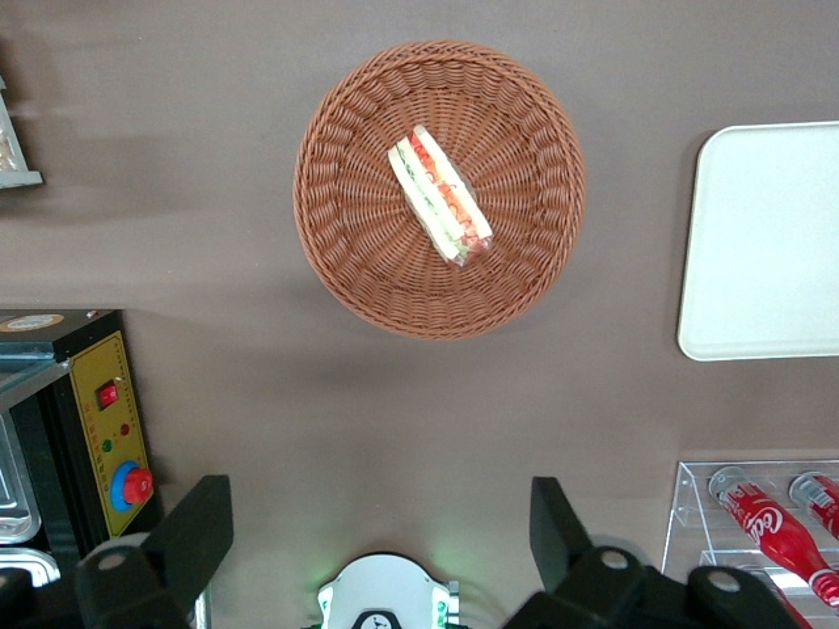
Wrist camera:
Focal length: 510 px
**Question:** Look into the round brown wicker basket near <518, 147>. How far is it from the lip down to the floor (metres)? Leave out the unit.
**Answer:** 0.046

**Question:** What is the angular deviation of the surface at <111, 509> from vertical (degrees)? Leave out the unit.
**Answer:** 5

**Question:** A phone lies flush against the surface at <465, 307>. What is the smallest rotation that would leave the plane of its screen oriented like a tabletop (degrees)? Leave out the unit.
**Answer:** 52

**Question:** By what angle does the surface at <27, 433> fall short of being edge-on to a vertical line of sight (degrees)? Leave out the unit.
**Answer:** 83

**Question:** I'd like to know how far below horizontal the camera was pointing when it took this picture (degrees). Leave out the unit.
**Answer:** 73

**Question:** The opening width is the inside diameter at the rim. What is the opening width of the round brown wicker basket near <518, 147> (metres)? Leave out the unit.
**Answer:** 0.275

